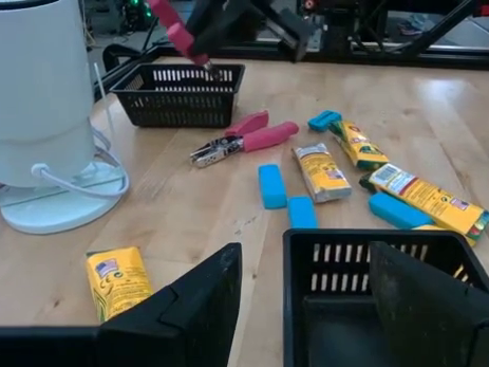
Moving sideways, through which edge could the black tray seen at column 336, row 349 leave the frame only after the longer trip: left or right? Left.
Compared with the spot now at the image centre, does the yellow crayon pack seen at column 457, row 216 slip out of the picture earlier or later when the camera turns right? Later.
